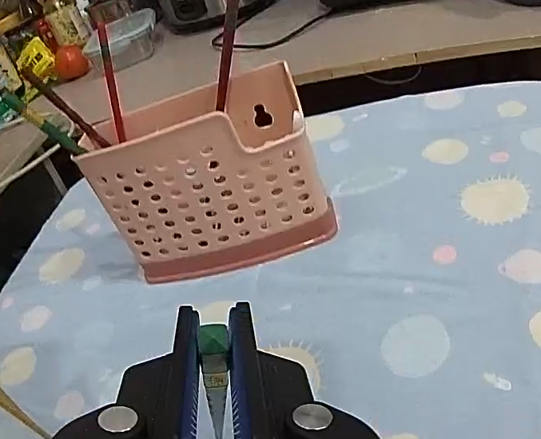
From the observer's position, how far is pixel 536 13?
24.01 inches

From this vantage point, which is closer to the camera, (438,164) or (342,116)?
(438,164)

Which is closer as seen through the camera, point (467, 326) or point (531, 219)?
point (467, 326)

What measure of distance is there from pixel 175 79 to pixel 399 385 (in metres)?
0.624

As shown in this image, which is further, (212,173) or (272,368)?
(212,173)

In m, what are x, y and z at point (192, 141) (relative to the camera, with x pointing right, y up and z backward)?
(-0.058, 0.058, -0.365)

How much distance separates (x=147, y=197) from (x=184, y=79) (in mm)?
418

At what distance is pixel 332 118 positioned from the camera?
590 millimetres

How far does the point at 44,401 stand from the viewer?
37.5cm

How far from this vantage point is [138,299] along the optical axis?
1.460 ft

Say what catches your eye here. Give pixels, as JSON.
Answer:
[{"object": "green chopstick", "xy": [215, 367]}]

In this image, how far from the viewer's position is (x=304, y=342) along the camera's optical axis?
1.157 feet

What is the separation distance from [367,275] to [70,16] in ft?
3.334

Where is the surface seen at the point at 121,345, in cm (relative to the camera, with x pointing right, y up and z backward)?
(-12.7, -11.0, -40.4)

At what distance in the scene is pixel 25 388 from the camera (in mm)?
390

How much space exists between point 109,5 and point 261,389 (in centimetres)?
115.9

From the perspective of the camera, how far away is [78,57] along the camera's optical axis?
951 mm

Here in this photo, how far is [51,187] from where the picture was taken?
829mm
